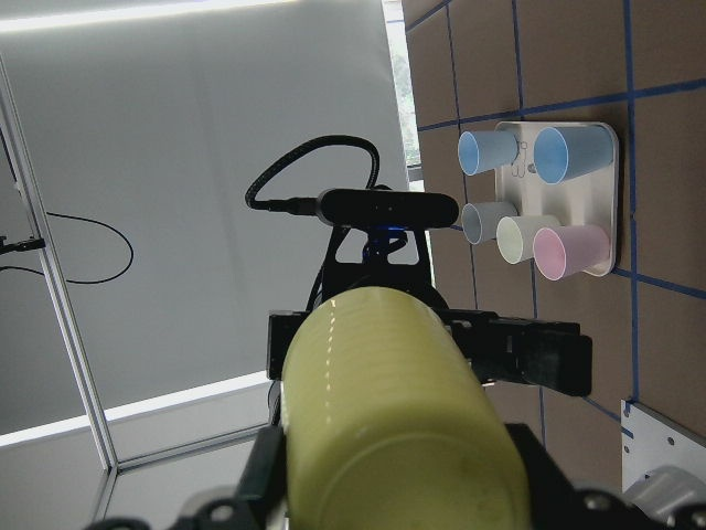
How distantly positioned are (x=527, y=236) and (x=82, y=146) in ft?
6.404

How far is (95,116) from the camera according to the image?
208.7cm

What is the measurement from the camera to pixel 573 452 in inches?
36.48

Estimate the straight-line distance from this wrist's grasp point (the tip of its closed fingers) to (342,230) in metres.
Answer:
0.177

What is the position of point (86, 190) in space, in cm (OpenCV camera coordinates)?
(-112.3, -31.2, 214.3)

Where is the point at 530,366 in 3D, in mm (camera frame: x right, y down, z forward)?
(76, 44, 224)

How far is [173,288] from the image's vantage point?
2.310 meters

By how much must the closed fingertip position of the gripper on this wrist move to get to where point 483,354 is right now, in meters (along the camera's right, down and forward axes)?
(0.051, -0.014, 0.089)

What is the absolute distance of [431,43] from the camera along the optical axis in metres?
1.147

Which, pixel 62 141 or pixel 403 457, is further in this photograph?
pixel 62 141

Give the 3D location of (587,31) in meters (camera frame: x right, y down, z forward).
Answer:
(0.314, -0.316, 0.691)

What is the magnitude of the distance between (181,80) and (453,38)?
145.7 cm

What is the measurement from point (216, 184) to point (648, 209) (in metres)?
1.903

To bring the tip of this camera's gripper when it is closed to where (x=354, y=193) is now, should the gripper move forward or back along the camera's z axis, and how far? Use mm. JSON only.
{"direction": "forward", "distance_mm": 138}

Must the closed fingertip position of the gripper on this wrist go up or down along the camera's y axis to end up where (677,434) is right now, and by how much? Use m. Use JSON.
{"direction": "down", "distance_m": 0.164}

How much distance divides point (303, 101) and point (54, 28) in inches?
39.62

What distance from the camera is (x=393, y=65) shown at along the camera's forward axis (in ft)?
7.642

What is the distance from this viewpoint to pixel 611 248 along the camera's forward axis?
72.1 cm

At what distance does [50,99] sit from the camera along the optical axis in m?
2.038

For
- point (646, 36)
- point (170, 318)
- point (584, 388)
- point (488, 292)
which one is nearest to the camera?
point (584, 388)

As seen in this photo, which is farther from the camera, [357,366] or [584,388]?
[584,388]

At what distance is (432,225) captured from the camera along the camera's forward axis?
1.025ft

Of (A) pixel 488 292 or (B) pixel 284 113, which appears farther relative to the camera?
(B) pixel 284 113

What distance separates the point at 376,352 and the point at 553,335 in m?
0.094

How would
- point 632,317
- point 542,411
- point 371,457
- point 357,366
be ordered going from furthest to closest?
1. point 542,411
2. point 632,317
3. point 357,366
4. point 371,457

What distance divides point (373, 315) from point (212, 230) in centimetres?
223.2

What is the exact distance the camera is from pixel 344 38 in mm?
2260
